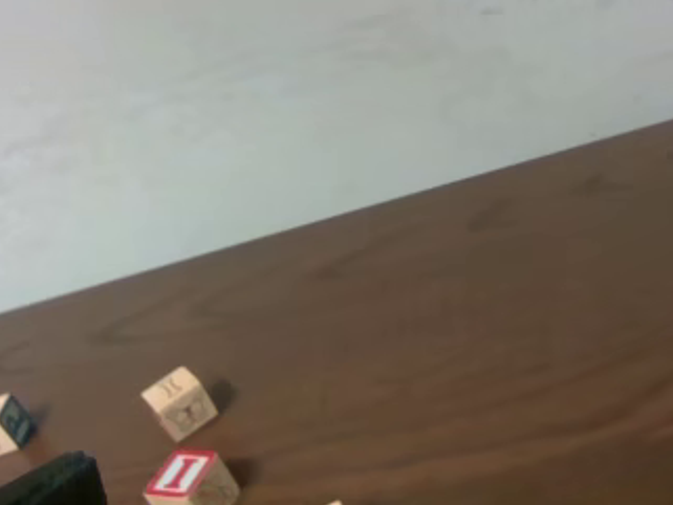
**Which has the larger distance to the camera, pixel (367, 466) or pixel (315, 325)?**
The farther one is pixel (315, 325).

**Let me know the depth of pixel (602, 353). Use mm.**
About 362 mm.

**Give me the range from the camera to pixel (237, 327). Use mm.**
Roughly 533 mm from the viewpoint.

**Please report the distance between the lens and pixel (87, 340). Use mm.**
About 608 mm from the camera.

